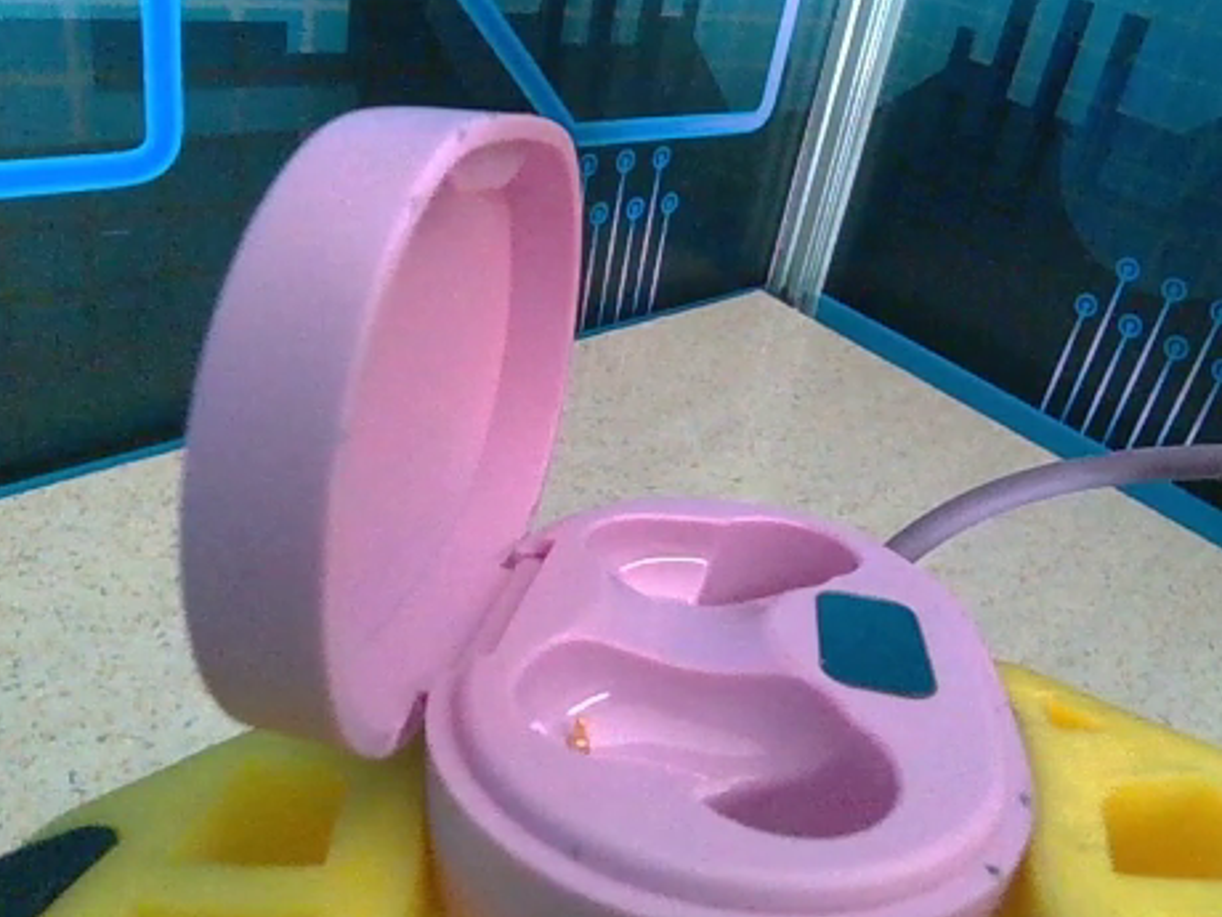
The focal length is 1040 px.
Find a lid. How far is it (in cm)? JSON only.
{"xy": [349, 405], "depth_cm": 4.7}
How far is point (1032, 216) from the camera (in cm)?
80.5
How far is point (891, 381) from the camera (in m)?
0.809
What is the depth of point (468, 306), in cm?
8.7
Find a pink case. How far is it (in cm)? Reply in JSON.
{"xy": [726, 756], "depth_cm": 7.0}
